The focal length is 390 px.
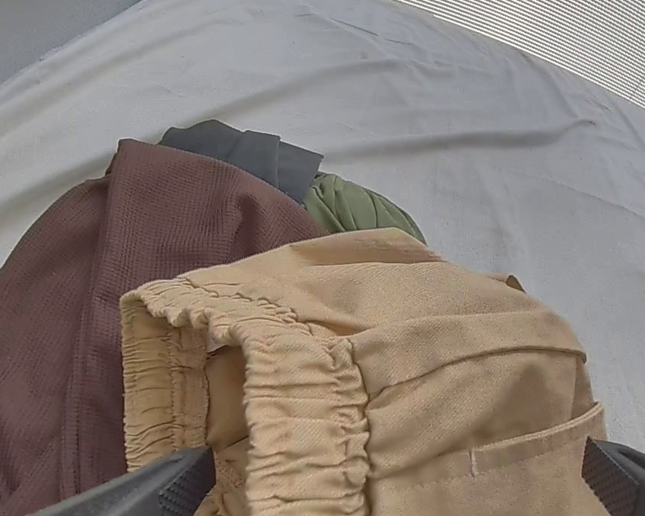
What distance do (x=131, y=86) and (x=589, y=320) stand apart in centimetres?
55.9

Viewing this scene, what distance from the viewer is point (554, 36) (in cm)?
97.1

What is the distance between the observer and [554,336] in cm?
12.3

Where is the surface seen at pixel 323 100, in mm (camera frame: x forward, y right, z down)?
(473, -2, -195)

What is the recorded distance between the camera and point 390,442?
3.62 inches

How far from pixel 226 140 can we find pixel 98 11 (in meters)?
0.525

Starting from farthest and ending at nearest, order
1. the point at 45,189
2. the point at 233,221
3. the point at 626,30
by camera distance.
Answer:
1. the point at 626,30
2. the point at 45,189
3. the point at 233,221

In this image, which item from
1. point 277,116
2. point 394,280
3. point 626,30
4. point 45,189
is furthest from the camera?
point 626,30

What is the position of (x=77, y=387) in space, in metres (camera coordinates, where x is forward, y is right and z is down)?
(0.180, -0.124, 0.063)

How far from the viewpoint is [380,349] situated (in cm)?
10.5

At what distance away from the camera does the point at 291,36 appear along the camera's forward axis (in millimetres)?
596

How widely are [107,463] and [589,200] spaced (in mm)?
577

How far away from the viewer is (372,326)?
4.73 inches

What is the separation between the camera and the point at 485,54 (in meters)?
0.782

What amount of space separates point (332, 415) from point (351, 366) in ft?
0.046

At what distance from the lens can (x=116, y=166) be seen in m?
0.244

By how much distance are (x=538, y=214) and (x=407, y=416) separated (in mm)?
404

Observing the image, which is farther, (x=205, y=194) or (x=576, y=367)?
(x=205, y=194)

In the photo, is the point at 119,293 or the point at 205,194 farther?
the point at 205,194

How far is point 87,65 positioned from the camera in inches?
17.39

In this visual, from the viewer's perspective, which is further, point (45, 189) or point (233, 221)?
point (45, 189)

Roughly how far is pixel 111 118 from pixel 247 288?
0.337m

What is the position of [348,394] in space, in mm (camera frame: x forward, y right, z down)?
(98, 6, 35)
